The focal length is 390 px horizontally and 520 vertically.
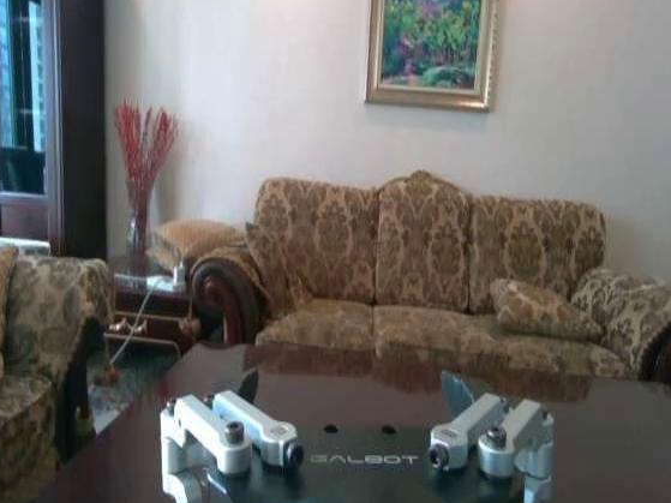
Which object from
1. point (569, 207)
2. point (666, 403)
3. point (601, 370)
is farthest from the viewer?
point (569, 207)

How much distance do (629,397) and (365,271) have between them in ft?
4.360

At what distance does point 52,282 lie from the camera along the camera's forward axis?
4.095 ft

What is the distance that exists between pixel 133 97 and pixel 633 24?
10.500ft

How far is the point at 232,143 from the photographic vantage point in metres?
2.587

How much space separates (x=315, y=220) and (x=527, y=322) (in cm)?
117.7

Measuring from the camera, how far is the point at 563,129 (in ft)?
7.998

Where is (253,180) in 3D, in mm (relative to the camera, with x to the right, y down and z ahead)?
(-545, -357, 2593)

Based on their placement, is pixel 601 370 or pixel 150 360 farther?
pixel 150 360

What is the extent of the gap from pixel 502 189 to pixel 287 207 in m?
1.366

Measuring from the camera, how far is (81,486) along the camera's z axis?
2.017ft

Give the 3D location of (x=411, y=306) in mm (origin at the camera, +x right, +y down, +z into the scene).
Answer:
(416, 225, 2146)

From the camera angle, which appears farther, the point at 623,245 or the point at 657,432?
the point at 623,245

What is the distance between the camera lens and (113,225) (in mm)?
2682

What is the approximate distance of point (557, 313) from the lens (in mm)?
1781

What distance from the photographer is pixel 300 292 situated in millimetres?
2045

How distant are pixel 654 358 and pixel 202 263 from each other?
193.3cm

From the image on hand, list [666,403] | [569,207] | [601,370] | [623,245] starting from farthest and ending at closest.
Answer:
1. [623,245]
2. [569,207]
3. [601,370]
4. [666,403]

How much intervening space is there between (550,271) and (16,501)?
2369mm

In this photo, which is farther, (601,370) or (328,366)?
(601,370)

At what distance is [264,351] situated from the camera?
1290 millimetres

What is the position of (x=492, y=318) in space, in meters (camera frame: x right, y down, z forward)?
(0.856, 0.273, 2.121)

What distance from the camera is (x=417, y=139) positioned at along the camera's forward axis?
250.8 cm
